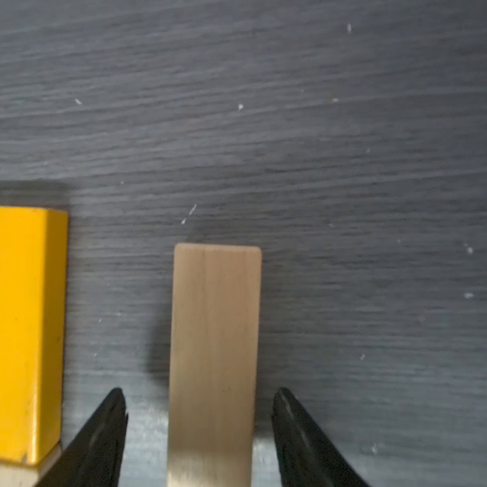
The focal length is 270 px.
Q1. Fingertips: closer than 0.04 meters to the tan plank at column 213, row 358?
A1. Yes.

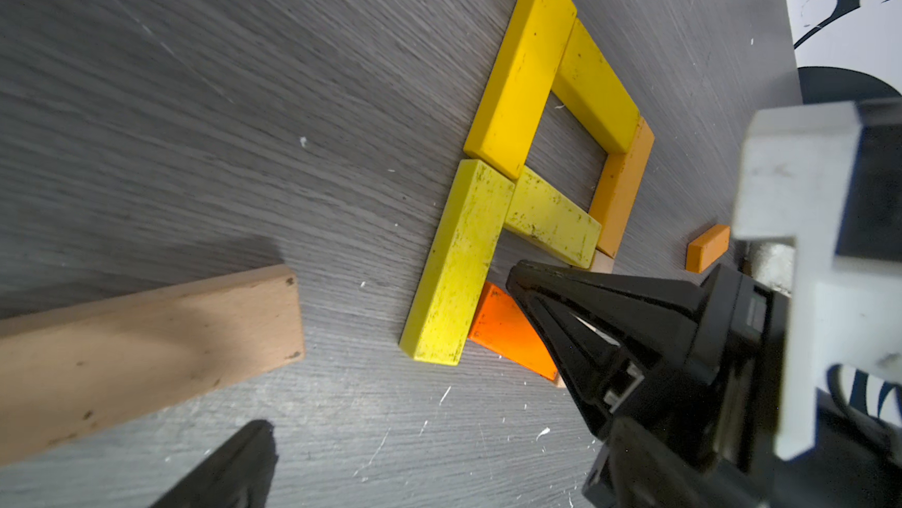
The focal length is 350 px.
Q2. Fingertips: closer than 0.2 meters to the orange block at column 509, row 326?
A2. Yes.

